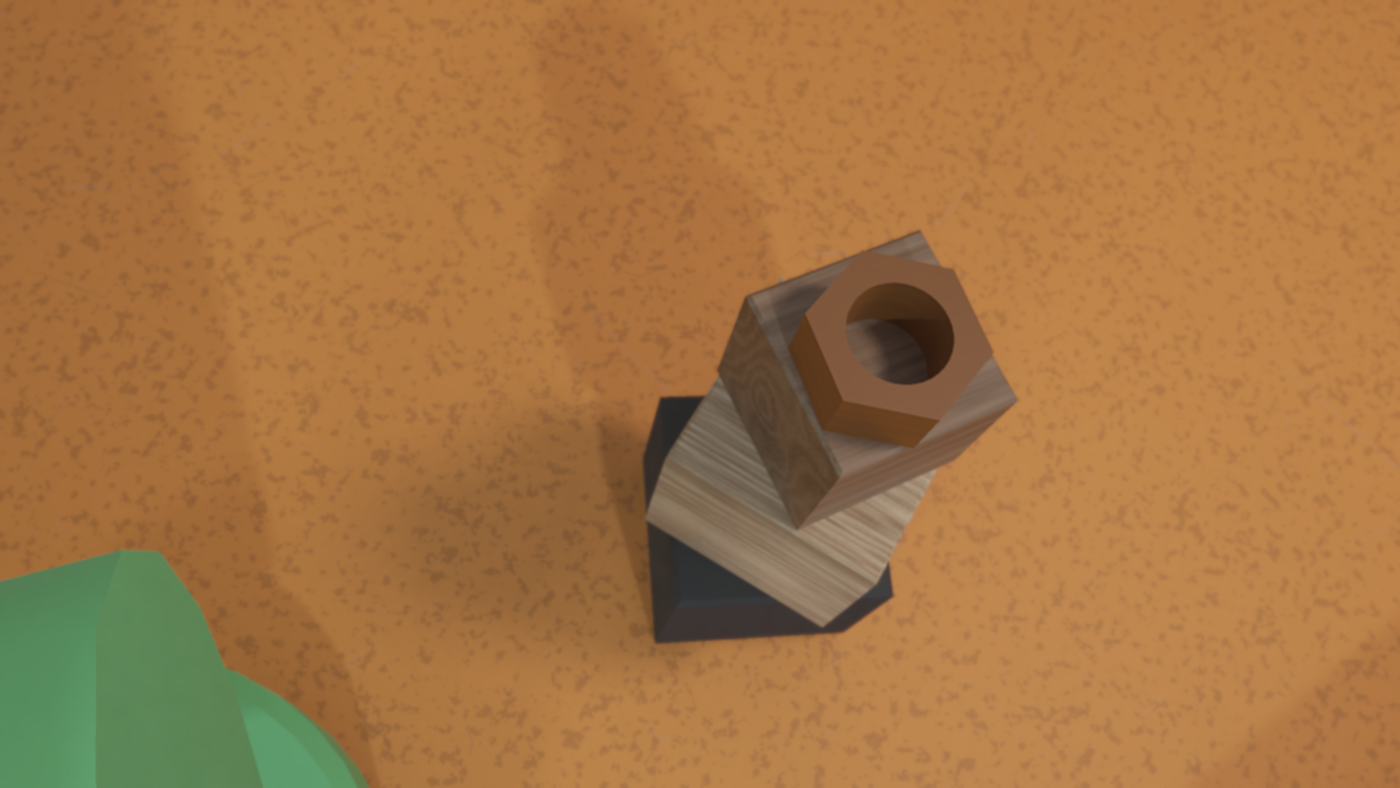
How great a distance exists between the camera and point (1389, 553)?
0.337 metres

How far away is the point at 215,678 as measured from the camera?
0.184 metres

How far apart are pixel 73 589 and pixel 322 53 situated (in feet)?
0.801

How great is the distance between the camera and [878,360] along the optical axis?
195mm

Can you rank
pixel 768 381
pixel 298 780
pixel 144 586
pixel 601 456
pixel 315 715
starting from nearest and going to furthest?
pixel 144 586 → pixel 768 381 → pixel 298 780 → pixel 315 715 → pixel 601 456

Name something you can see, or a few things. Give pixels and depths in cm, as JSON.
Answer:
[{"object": "nut", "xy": [905, 306], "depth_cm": 19.2}]

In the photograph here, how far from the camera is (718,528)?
24.0 centimetres

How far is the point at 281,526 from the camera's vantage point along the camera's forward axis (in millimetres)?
299

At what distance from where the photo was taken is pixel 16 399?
0.302 meters

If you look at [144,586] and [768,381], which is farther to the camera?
[768,381]

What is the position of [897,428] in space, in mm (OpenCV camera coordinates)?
(30, 5, 184)

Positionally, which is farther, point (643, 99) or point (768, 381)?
point (643, 99)

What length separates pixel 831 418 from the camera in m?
0.184

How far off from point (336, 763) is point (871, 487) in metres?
0.129

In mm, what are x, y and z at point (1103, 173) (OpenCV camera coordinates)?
(125, -68, 371)

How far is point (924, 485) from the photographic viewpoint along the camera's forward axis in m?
0.225

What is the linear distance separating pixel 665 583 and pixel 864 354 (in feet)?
0.323
